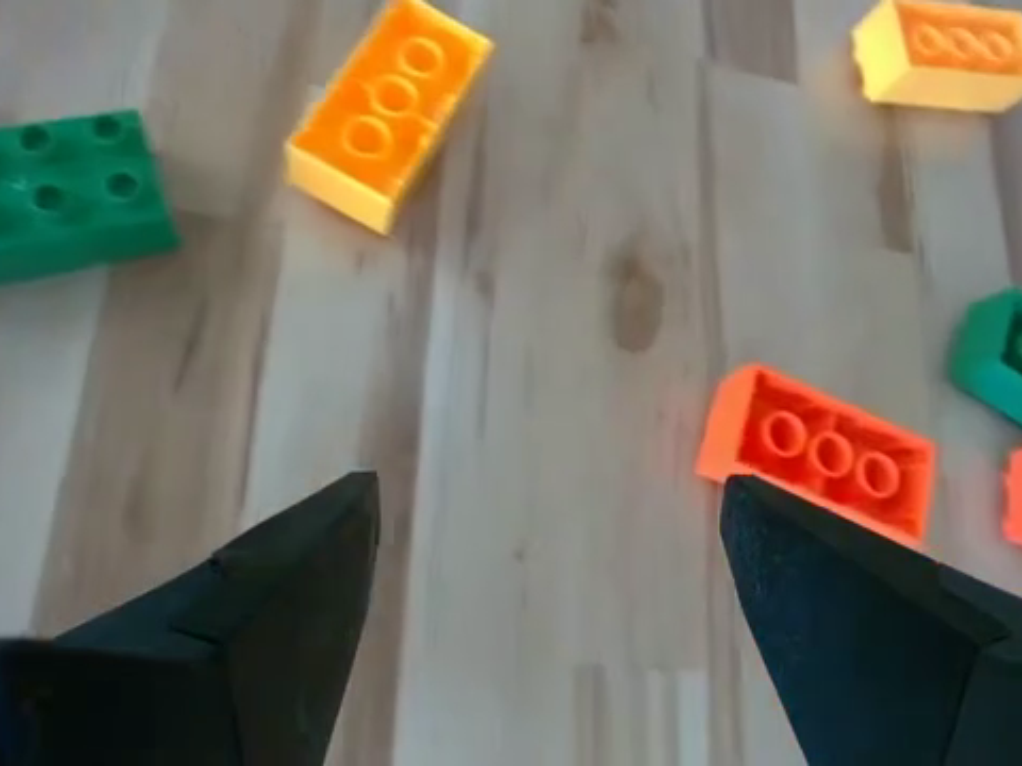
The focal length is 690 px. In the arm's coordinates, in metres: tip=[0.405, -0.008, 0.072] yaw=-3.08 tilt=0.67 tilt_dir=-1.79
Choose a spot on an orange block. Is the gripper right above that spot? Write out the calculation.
Orange block: at (786, 435)
Spot straight below the gripper: (471, 545)
Gap right in the picture ≈ 0.088 m
Gap up in the picture ≈ 0.031 m
Picture right, in the arm's axes = (cos(yaw), sin(yaw)) = (cos(-3.08), sin(-3.08)) = (-0.998, -0.062)
Picture up, in the arm's axes = (-sin(yaw), cos(yaw)) = (0.062, -0.998)
Move = gap right · picture right + gap up · picture up = 0.088 · (-0.998, -0.062) + 0.031 · (0.062, -0.998) = (-0.086, -0.036) m
Goal = tip + move = (0.405, -0.008) + (-0.086, -0.036) = (0.319, -0.044) m
Length of the move = √((-0.086)² + (-0.036)²) = 0.093 m
Lined up (within 0.02 m)? 0.093 ≥ 0.02, so no
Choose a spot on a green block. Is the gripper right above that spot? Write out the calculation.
Green block: at (15, 203)
Spot straight below the gripper: (471, 545)
Gap right in the picture ≈ -0.117 m
Gap up in the picture ≈ 0.076 m
Picture right, in the arm's axes = (cos(yaw), sin(yaw)) = (cos(-3.08), sin(-3.08)) = (-0.998, -0.062)
Picture up, in the arm's axes = (-sin(yaw), cos(yaw)) = (0.062, -0.998)
Move = gap right · picture right + gap up · picture up = -0.117 · (-0.998, -0.062) + 0.076 · (0.062, -0.998) = (0.121, -0.069) m
Goal = tip + move = (0.405, -0.008) + (0.121, -0.069) = (0.526, -0.077) m
Length of the move = √(0.121² + (-0.069)²) = 0.139 m
Lined up (within 0.02 m)? 0.139 ≥ 0.02, so no
